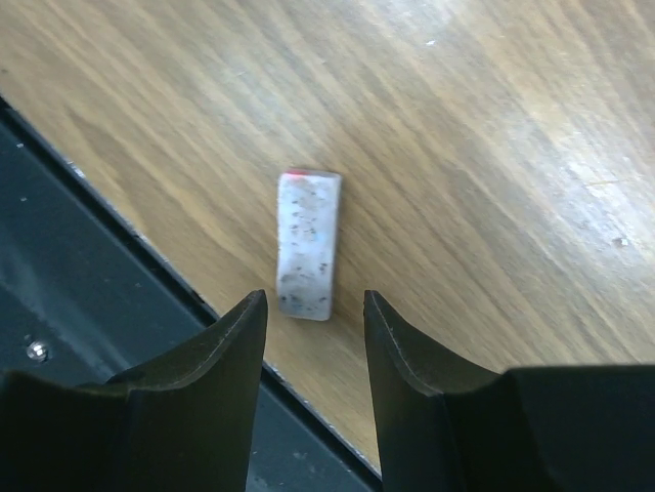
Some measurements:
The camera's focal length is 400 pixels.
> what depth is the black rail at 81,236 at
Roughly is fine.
It's 17 centimeters away.
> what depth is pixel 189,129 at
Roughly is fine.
It's 15 centimeters away.
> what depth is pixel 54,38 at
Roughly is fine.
It's 14 centimeters away.
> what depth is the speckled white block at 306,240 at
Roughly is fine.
It's 14 centimeters away.
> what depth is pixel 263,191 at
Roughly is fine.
It's 15 centimeters away.
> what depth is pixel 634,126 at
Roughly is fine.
It's 12 centimeters away.
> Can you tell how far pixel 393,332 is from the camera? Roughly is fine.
10 centimeters.
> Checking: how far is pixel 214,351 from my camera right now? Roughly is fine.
It's roughly 9 centimeters from the lens.
